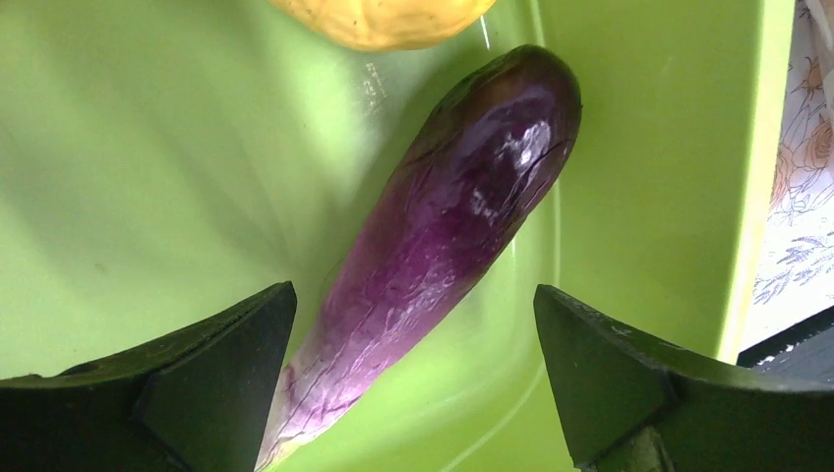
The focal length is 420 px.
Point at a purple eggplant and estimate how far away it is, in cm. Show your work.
Pixel: (461, 246)
Edge pixels: (361, 231), (457, 303)
Size in pixels = sqrt((457 - 361)^2 + (303 - 231)^2) = 120 px
Physical size: about 3.9 cm
Distance = focal length * physical size / size in pixels = 420 * 3.9 / 120 = 13.7 cm
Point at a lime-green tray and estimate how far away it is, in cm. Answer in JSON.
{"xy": [639, 147], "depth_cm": 11.8}
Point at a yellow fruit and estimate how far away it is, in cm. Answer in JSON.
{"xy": [385, 20], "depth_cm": 9.0}
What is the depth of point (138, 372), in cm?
7.0
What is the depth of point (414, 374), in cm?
18.8
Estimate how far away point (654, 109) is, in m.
0.110
